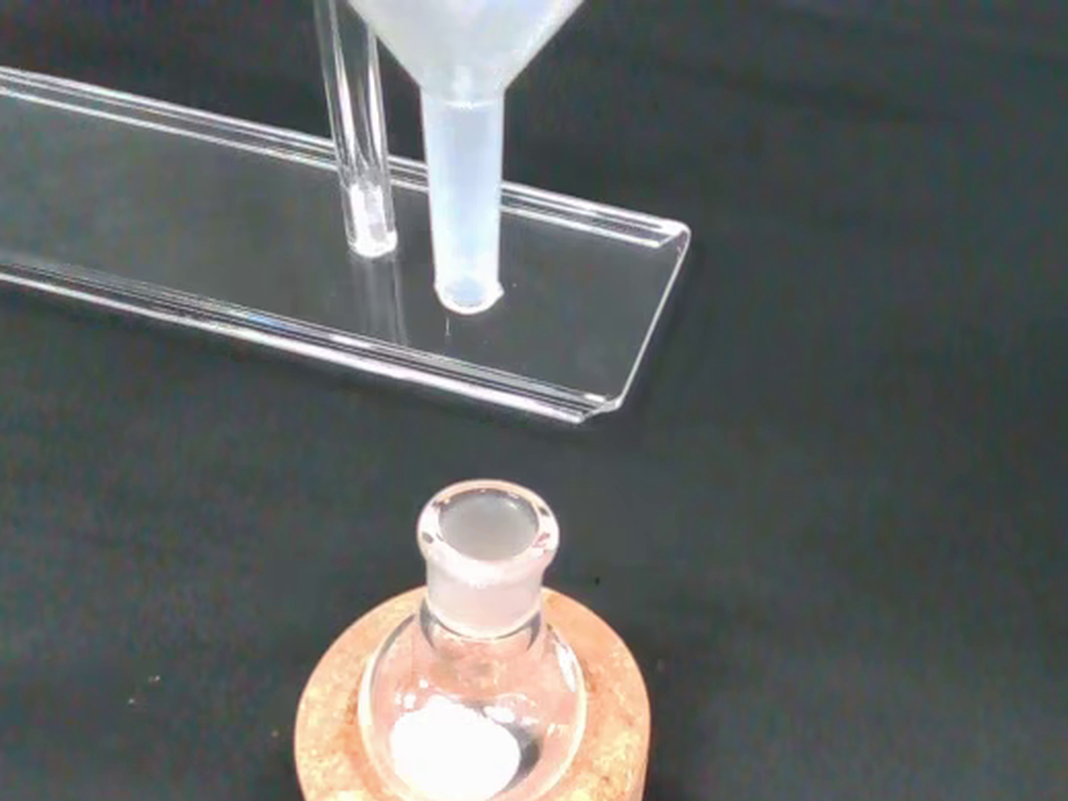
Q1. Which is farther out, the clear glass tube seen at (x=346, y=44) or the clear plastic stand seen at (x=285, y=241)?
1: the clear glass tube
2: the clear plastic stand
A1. 2

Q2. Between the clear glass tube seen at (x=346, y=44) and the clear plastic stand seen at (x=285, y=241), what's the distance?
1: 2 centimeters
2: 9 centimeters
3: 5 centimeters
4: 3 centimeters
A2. 2

